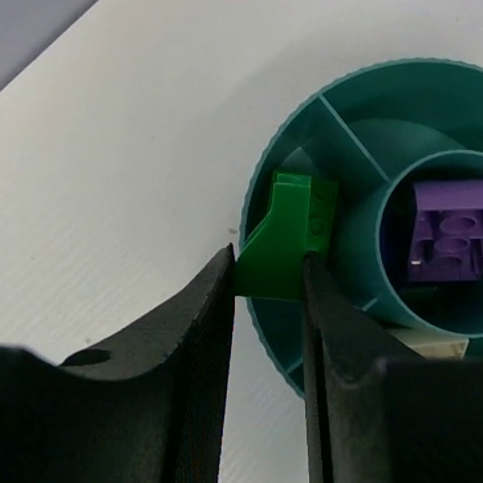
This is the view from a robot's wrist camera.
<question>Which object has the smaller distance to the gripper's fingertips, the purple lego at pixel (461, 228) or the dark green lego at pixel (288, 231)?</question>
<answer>dark green lego</answer>
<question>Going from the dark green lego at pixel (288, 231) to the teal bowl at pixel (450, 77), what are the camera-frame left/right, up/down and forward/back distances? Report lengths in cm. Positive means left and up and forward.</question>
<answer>[-6.6, +5.8, +7.1]</answer>
